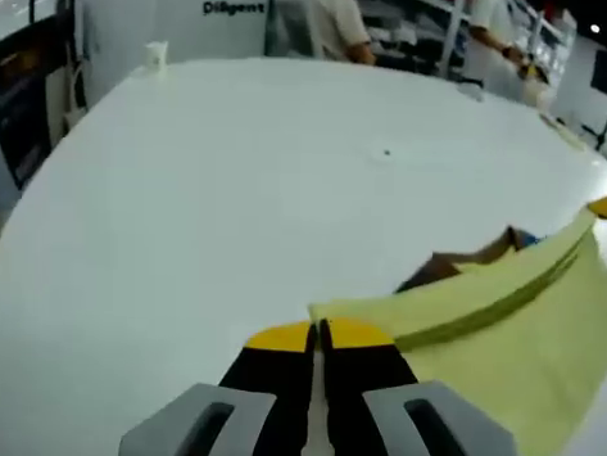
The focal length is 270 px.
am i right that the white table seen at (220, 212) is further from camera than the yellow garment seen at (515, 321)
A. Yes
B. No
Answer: A. Yes
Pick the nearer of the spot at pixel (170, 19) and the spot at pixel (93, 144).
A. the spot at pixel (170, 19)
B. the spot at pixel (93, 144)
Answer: B. the spot at pixel (93, 144)
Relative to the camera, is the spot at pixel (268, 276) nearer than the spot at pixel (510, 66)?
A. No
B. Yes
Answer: B. Yes
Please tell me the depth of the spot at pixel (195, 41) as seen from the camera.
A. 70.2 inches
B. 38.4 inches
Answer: A. 70.2 inches
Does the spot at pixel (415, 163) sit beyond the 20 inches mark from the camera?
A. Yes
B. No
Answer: B. No
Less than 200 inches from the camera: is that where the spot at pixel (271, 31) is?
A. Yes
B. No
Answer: A. Yes
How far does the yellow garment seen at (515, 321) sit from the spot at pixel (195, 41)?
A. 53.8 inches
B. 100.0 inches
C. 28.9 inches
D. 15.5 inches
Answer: B. 100.0 inches
